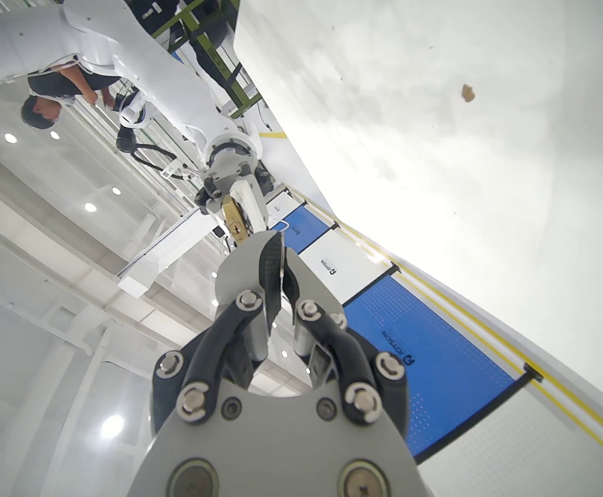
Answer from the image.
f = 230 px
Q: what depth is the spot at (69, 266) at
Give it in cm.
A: 306.6 cm
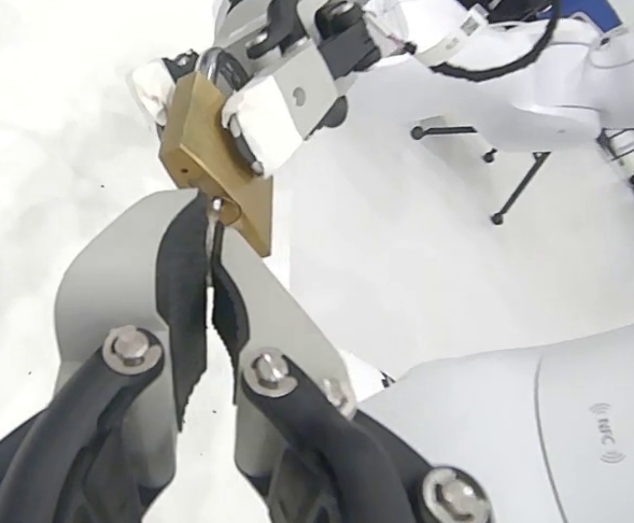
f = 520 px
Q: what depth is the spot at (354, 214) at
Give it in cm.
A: 187.2 cm
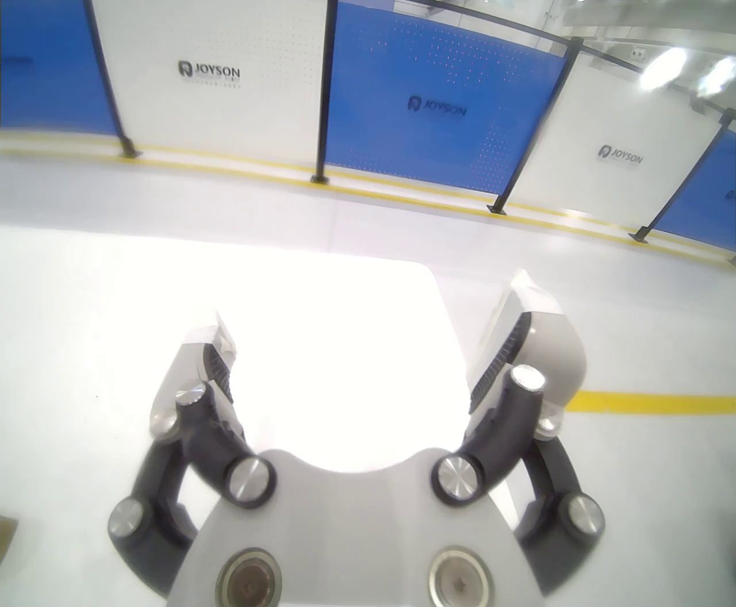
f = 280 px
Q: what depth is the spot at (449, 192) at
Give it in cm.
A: 214.9 cm
